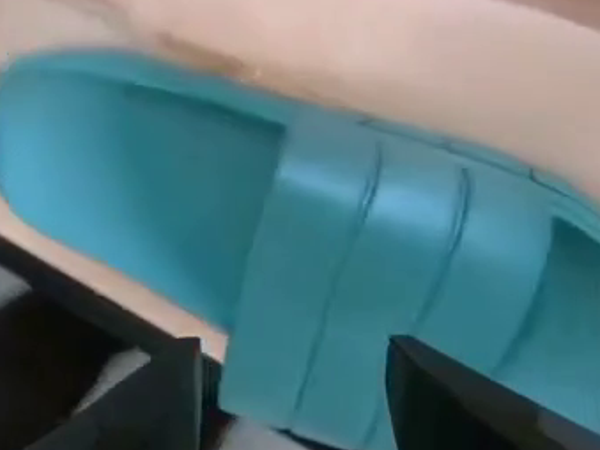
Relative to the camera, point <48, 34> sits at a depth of 242 mm.
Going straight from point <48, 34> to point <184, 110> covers 91 mm.
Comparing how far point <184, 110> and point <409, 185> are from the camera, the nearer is point <409, 185>.
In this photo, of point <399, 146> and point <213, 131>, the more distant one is point <213, 131>.
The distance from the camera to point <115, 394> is 75 mm.
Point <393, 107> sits 198 mm from the camera.
